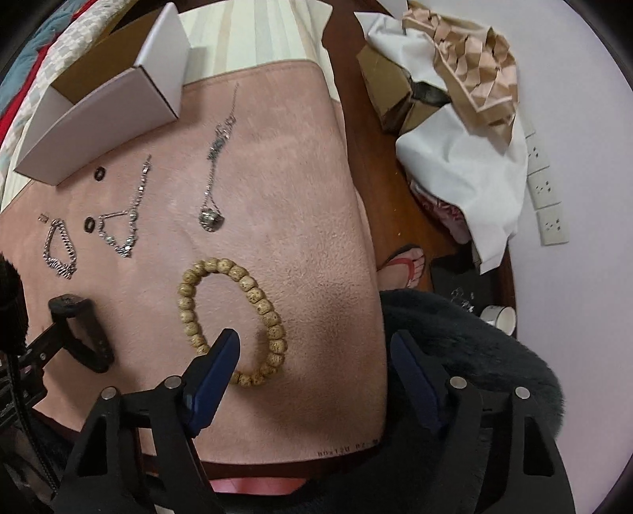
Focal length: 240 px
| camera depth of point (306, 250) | 15.2 cm |
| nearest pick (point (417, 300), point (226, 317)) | point (226, 317) |
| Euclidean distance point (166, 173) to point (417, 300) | 26.4 cm |
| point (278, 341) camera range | 14.3 cm |
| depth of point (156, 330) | 14.2 cm |
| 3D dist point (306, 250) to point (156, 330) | 12.1 cm |
